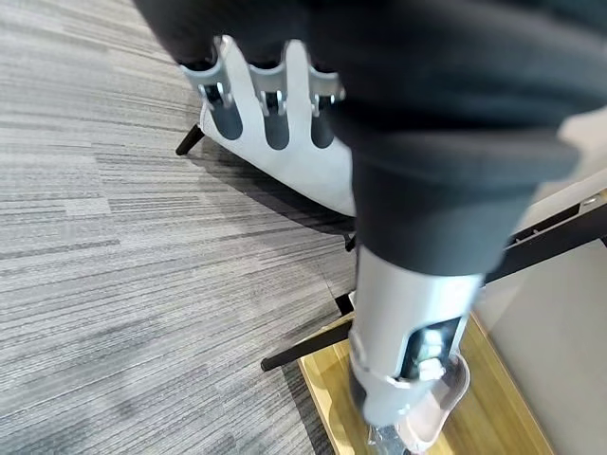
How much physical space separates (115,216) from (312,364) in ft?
1.628

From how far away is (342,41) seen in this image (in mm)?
55

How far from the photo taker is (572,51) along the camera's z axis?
0.155 feet

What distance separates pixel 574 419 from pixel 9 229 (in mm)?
977

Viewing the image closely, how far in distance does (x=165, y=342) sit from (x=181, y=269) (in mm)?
150

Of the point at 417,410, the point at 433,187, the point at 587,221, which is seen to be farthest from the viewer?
the point at 417,410

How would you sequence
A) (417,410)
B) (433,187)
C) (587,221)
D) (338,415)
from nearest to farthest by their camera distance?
(433,187) → (587,221) → (417,410) → (338,415)

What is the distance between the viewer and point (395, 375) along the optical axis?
99 millimetres

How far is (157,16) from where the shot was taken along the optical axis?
0.247 ft

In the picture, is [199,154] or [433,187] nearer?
[433,187]

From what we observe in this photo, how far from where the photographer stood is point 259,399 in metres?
0.609

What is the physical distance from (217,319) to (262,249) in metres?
0.214

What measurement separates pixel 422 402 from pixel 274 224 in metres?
0.549

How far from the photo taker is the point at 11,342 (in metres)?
0.433

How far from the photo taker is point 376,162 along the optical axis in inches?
2.51

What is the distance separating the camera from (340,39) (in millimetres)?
55

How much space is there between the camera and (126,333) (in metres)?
0.524

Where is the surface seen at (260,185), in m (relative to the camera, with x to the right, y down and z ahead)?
(-0.142, -0.170, 0.849)

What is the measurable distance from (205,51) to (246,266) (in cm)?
64.8

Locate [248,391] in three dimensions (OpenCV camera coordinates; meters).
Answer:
(-0.126, 0.297, 0.602)

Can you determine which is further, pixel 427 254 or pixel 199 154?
pixel 199 154

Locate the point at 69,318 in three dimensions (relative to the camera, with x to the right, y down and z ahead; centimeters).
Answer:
(-39.3, 12.0, 48.7)

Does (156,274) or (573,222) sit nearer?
(573,222)
